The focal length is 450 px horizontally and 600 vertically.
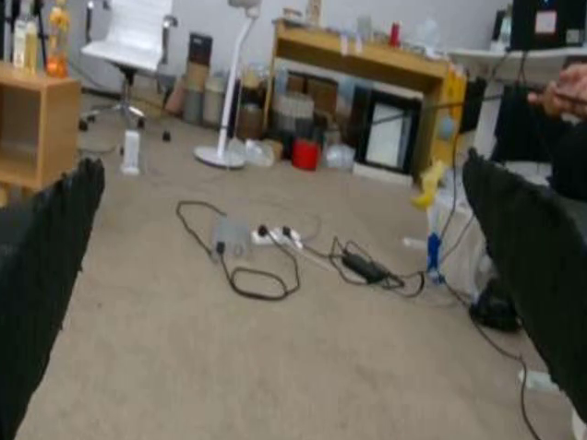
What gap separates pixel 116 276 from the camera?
4.250 feet

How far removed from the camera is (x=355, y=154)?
3.526m

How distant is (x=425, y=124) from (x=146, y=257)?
2.840m

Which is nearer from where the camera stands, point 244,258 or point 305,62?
point 244,258

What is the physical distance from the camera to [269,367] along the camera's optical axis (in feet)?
3.681

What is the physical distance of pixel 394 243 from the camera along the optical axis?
2.195m

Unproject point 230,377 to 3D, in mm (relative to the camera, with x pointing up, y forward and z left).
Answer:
(-271, 1047, 146)

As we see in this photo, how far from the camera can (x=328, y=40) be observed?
3.346m

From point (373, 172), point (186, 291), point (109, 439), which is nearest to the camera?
point (109, 439)

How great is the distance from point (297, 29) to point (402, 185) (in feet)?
3.834

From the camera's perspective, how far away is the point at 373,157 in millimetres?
3517

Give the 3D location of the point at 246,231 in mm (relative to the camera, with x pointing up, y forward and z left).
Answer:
(-33, 1748, 182)

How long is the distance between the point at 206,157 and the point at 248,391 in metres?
1.771

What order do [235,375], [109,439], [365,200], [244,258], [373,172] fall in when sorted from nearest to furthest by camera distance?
1. [109,439]
2. [235,375]
3. [244,258]
4. [365,200]
5. [373,172]

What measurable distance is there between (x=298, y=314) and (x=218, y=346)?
319 mm

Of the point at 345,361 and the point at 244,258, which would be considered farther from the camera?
the point at 244,258

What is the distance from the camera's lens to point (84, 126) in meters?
2.643

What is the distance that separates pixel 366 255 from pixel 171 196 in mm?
886

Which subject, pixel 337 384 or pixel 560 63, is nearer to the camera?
pixel 337 384

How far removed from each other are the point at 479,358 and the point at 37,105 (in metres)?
1.594

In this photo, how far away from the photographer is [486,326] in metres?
1.649

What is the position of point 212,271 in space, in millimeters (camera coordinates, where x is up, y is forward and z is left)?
(-126, 1475, 266)

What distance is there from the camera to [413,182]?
11.529 feet
